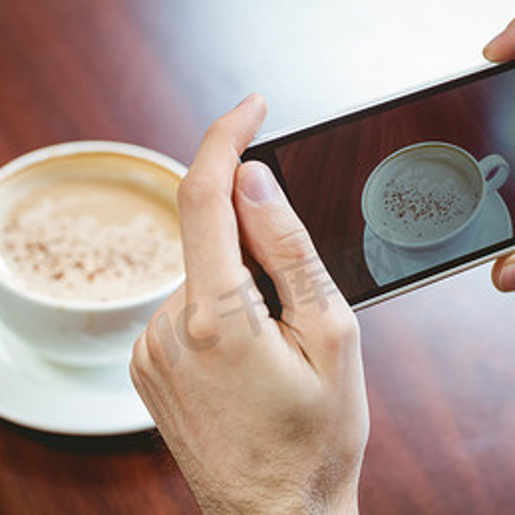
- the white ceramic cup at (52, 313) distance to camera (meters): 0.587
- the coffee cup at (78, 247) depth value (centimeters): 64.1
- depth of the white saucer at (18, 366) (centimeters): 63.1
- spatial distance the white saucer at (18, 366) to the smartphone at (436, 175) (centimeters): 21.9
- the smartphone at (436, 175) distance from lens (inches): 23.2
